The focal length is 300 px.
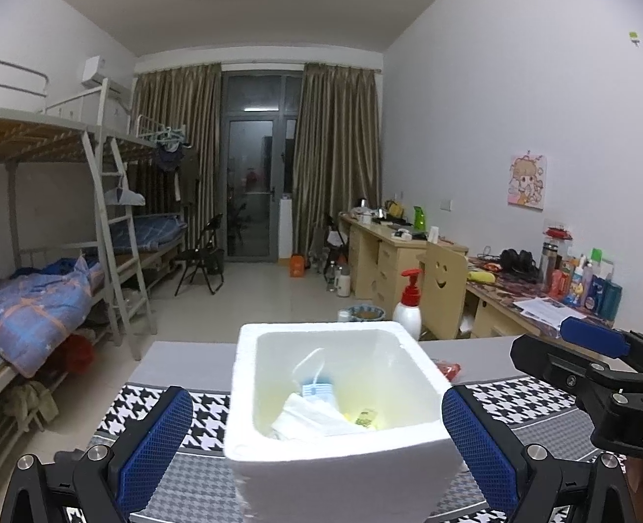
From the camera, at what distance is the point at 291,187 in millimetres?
3912

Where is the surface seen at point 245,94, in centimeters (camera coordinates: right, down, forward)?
(-99.8, -227.9, 354.8)

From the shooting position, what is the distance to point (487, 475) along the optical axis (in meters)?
0.063

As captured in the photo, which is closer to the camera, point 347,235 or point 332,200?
point 347,235

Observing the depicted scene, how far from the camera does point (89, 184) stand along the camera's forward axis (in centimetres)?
253.7

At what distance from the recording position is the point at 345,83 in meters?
3.518

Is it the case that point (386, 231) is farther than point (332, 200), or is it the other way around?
point (332, 200)

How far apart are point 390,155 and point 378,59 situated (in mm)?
1551

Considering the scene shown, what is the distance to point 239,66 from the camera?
333.2 cm

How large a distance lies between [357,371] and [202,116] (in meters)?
3.942

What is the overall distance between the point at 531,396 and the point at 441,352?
21.8 centimetres

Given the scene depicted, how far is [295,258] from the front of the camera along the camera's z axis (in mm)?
3490

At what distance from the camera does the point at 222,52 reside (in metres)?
3.197

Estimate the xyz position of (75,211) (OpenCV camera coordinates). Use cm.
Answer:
(-249.0, -60.6, 231.7)

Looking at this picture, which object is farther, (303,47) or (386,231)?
(303,47)

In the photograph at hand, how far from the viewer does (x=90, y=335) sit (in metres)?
1.589

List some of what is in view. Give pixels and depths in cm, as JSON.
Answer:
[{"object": "blue-and-white packet", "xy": [318, 393], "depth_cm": 30.5}, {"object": "white foam box", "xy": [338, 493], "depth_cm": 15.7}]

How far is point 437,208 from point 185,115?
3191mm
